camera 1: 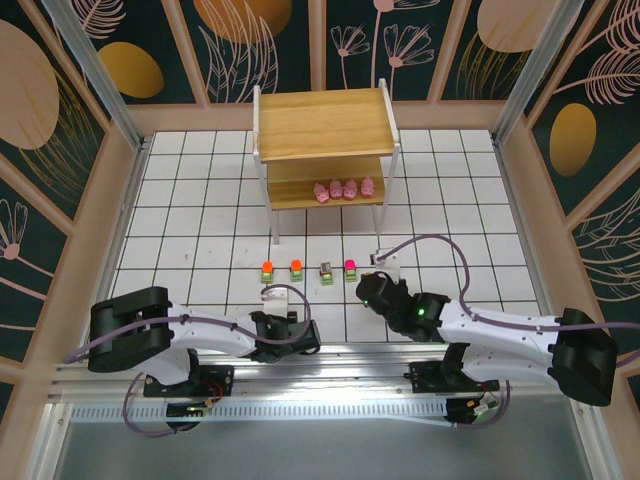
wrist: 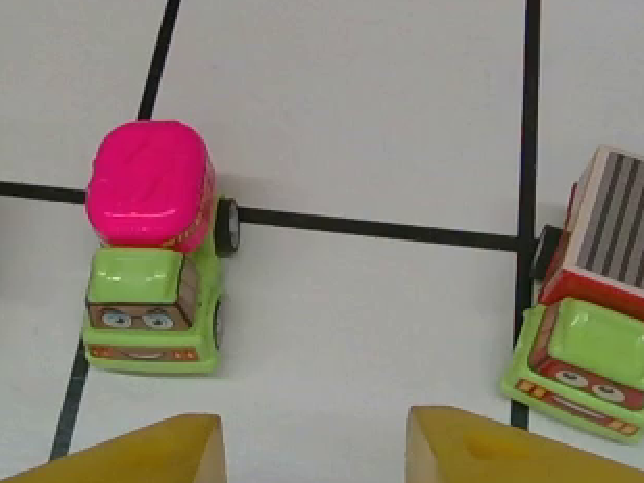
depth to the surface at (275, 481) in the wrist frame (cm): 18
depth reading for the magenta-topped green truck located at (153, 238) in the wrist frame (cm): 17
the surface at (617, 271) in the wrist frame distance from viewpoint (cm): 16
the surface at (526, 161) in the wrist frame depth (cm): 20
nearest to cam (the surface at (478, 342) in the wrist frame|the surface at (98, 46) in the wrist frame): surface at (478, 342) in the wrist frame
